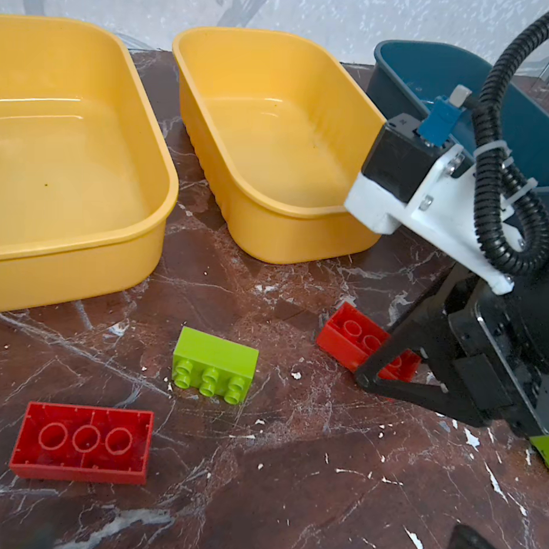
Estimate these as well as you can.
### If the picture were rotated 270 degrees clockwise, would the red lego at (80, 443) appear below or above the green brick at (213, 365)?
below

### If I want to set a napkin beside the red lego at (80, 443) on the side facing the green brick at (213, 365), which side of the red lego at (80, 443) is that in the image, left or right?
right

